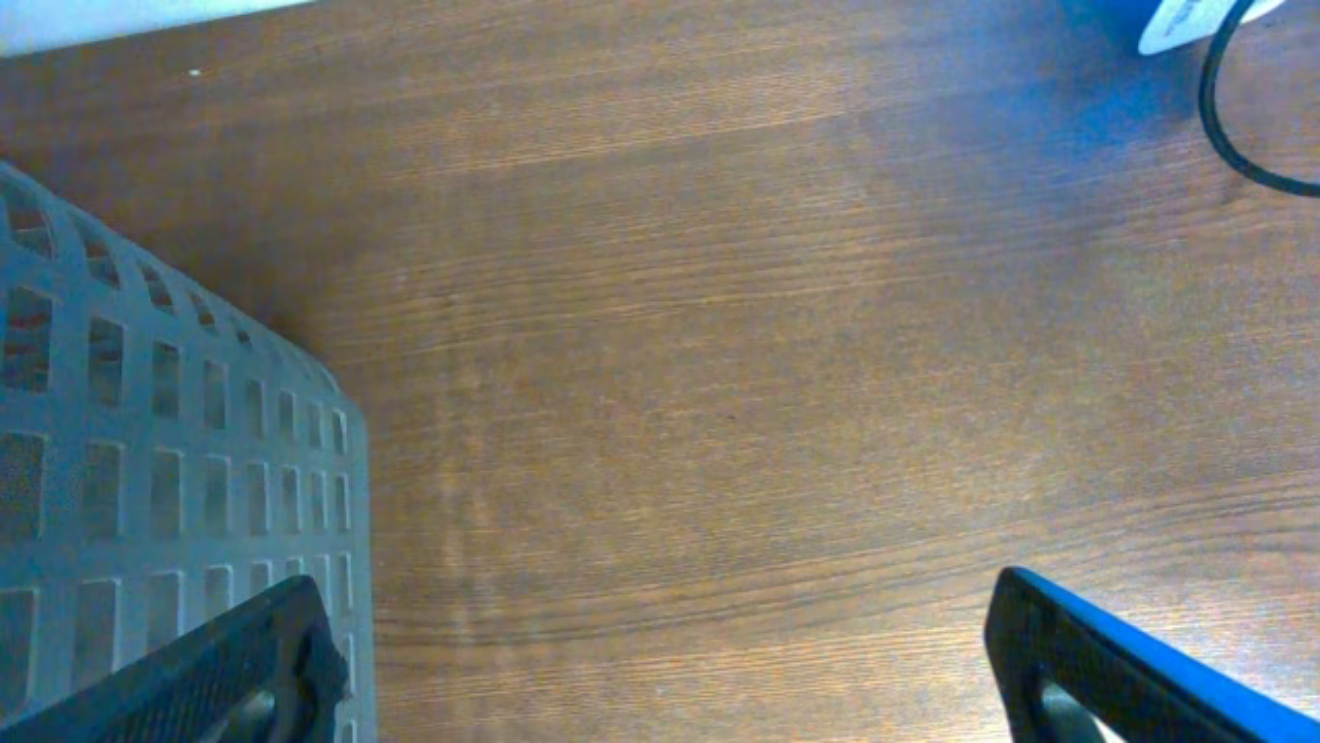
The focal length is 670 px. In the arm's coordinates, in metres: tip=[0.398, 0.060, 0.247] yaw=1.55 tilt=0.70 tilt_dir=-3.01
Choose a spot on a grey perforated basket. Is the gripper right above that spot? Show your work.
Grey perforated basket: at (186, 432)
Where the gripper would land: (719, 556)
Gap right in the picture: about -0.167 m
Gap up in the picture: about 0.041 m
Picture right, in the arm's axes = (cos(yaw), sin(yaw)) = (cos(1.55), sin(1.55)) = (0.021, 1.000)
Picture up, in the arm's axes = (-sin(yaw), cos(yaw)) = (-1.000, 0.021)
Move = gap right * picture right + gap up * picture up = -0.167 * (0.021, 1.000) + 0.041 * (-1.000, 0.021) = (-0.045, -0.166) m
Goal = tip + move = (0.398, 0.060) + (-0.045, -0.166) = (0.353, -0.106) m
Distance to move = sqrt((-0.045)^2 + (-0.166)^2) = 0.172 m
Lined up (within 0.02 m)? 0.172 >= 0.02, so no
